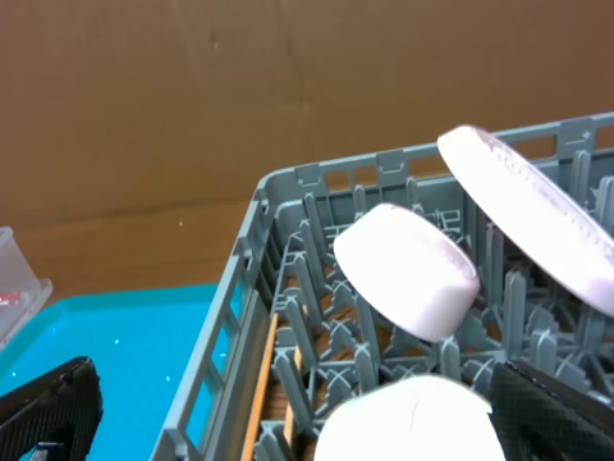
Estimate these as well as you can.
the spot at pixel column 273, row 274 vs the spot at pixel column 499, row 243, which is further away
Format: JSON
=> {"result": "spot at pixel column 273, row 274"}
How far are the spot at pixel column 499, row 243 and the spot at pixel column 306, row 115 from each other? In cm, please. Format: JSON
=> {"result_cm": 35.1}
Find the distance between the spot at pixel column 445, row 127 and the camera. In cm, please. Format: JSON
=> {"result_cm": 57.9}
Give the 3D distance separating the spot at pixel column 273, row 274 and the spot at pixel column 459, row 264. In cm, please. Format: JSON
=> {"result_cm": 20.6}
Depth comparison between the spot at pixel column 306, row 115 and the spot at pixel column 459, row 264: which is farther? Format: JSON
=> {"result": "spot at pixel column 306, row 115"}
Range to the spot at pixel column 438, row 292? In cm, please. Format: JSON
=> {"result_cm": 28.1}
